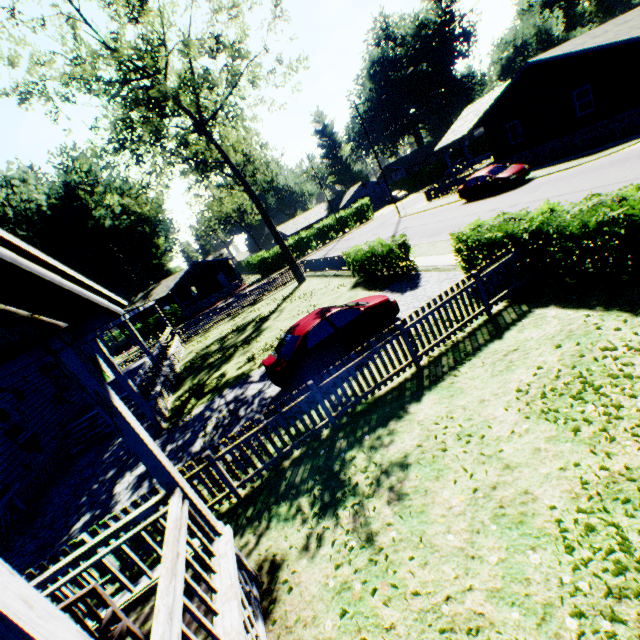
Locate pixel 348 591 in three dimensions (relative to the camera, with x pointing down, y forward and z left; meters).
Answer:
(3.53, 4.16, -0.37)

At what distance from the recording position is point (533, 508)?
400 centimetres

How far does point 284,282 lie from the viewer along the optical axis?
3173 cm

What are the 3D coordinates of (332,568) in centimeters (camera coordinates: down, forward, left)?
(351, 452, -18)

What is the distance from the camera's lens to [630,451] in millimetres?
4051

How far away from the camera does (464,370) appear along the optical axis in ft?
22.9

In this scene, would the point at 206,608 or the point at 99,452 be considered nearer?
the point at 206,608

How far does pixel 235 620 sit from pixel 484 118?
34757 mm

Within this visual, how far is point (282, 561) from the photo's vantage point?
498cm

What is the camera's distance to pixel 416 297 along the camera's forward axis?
39.5ft

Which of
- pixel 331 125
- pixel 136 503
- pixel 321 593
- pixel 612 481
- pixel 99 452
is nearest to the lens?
pixel 612 481

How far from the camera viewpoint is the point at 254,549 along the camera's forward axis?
543 cm

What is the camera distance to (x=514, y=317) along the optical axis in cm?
787

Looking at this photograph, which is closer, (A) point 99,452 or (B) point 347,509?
(B) point 347,509

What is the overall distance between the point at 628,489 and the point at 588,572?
1136mm

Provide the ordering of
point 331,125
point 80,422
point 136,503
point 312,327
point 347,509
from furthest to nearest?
point 331,125 → point 80,422 → point 312,327 → point 136,503 → point 347,509

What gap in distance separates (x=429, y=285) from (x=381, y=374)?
6228 mm

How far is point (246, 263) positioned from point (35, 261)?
73.5 meters

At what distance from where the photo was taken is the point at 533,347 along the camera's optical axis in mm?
6598

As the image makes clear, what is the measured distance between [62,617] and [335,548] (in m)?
3.79

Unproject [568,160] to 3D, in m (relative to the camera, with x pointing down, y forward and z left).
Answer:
(-10.01, 20.08, -15.59)

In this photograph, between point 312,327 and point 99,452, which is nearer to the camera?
point 312,327

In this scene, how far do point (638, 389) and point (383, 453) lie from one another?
401 centimetres
